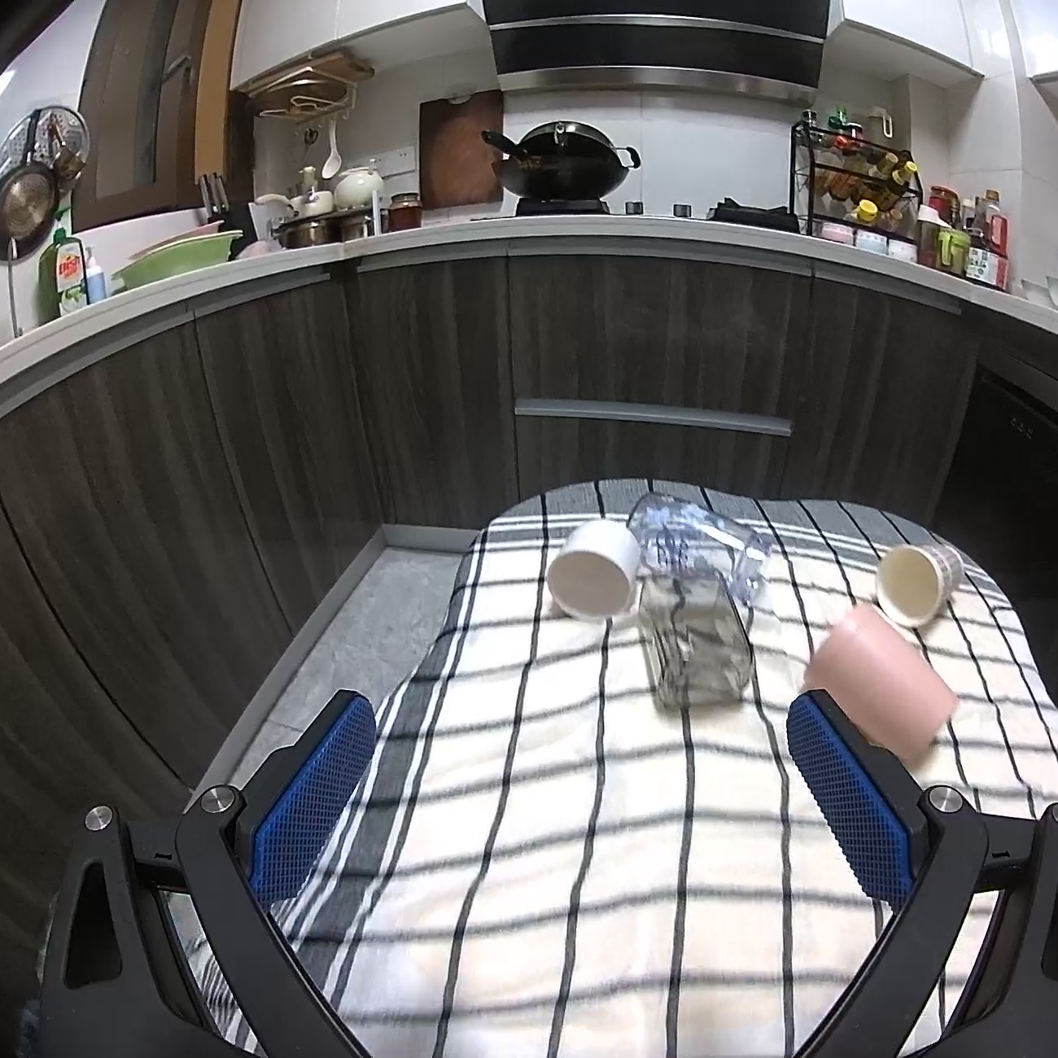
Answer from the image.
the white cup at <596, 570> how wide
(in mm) 68 mm
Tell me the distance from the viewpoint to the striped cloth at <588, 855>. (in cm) 24.5 cm
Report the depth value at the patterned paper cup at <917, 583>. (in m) 0.380 m
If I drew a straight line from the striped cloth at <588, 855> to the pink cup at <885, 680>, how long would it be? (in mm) 218 mm
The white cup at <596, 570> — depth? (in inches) 15.1 in
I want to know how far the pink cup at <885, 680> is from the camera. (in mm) 280 mm
